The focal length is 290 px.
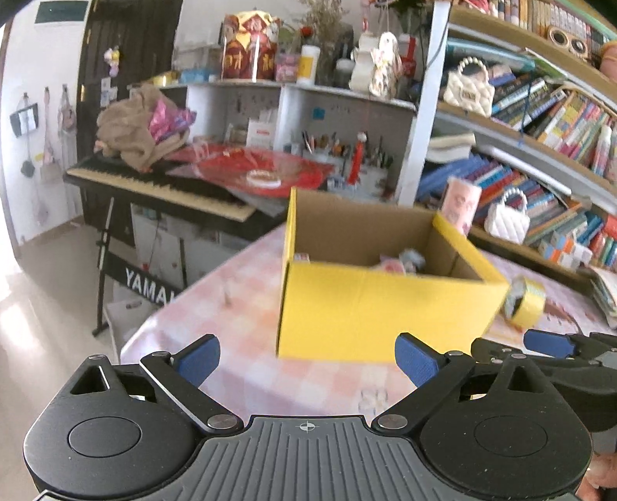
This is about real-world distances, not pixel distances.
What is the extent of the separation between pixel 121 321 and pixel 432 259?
3.969ft

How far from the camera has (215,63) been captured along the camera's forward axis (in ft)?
2.708

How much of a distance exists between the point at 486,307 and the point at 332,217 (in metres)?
0.252

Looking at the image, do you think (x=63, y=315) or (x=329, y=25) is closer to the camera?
(x=329, y=25)

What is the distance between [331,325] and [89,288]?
1.646m

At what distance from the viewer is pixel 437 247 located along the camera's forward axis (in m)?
0.420

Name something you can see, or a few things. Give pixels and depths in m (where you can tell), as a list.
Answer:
- red sheet (265, 169): 0.706 m
- keyboard (160, 185): 0.676 m
- yellow tape roll (526, 302): 0.348 m
- floor (43, 316)
- yellow box (369, 309): 0.252 m
- pink checked desk (245, 309): 0.344 m

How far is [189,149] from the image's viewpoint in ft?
2.738

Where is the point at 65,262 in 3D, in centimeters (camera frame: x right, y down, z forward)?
(-161.9, 5.4, 143.6)

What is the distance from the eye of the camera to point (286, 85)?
2.490 feet

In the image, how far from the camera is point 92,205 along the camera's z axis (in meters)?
1.810

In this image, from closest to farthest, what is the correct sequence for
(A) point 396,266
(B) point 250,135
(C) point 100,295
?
(A) point 396,266, (B) point 250,135, (C) point 100,295

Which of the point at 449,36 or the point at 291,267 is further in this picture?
the point at 449,36

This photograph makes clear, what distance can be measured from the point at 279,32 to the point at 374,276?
0.891 meters

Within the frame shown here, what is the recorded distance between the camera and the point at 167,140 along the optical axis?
844 mm

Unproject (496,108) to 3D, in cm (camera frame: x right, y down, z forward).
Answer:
(48.0, -37.5, 56.7)

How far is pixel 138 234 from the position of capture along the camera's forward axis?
1267 millimetres

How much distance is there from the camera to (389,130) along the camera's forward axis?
0.894 metres
